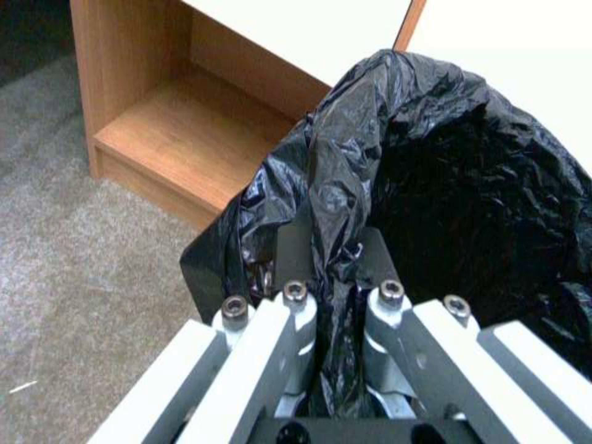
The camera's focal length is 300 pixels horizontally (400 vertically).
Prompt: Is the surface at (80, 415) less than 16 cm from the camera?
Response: no

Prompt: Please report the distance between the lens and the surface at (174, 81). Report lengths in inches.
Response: It's roughly 25 in from the lens.

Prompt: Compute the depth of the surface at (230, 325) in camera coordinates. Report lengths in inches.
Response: The camera is 3 in from the surface at (230, 325).

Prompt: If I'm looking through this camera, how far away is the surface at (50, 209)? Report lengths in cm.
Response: 45 cm from the camera.

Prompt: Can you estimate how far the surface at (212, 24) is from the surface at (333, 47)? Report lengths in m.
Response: Somewhere around 0.43 m.

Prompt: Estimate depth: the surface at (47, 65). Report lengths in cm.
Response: I'd estimate 62 cm.

